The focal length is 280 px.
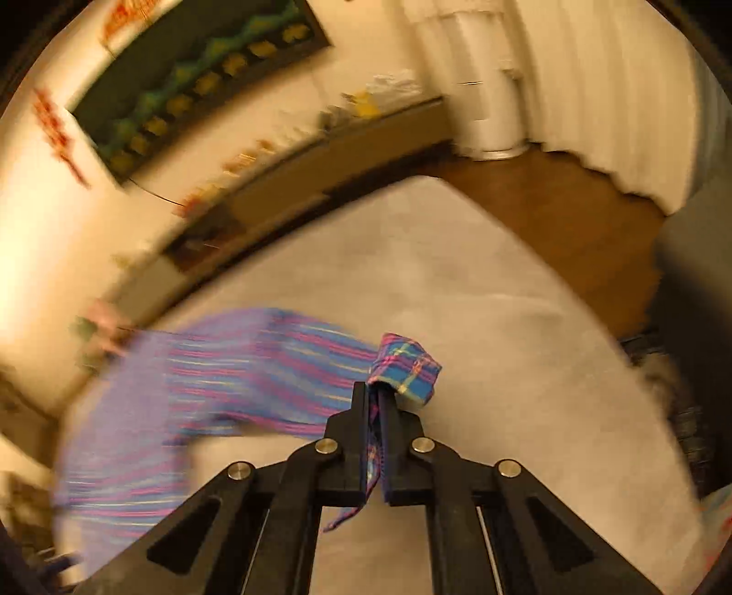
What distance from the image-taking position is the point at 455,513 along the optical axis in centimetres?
5.0

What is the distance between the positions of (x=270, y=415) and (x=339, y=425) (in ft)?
0.435

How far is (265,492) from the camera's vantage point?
6.1 cm

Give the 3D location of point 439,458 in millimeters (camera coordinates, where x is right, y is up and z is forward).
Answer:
(21, -43, 70)

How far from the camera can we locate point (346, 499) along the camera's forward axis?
0.065m

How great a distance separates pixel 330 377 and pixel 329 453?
137 mm

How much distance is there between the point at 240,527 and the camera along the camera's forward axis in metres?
0.048

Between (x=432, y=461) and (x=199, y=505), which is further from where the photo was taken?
(x=432, y=461)

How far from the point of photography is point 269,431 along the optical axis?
0.202 meters

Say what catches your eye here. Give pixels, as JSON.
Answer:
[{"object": "dark chair", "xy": [691, 275]}]

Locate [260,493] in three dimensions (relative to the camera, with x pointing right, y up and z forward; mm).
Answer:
(-28, -50, 60)

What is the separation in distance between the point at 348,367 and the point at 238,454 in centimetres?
12.4

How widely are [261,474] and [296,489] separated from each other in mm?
15

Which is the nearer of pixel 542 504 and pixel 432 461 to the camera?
pixel 542 504

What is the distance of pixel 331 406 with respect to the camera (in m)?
0.195

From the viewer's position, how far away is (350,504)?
66 millimetres

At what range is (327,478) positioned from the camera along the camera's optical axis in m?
0.068
